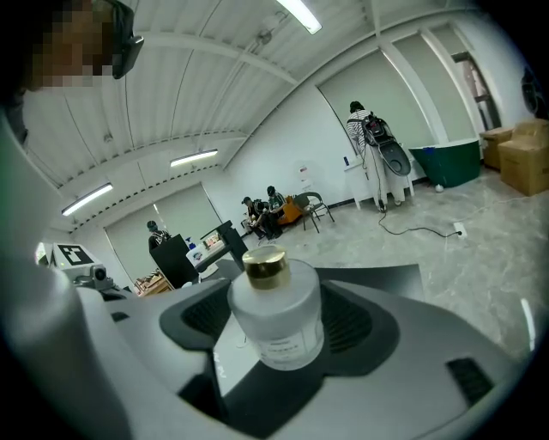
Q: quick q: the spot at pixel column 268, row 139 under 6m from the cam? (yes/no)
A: yes
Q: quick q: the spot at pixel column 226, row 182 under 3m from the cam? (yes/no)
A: no
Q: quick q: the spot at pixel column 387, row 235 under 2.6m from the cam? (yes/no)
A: yes
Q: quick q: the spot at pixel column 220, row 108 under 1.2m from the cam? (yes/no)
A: no
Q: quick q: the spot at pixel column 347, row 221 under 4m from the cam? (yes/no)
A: yes
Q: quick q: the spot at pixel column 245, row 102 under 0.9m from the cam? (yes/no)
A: no
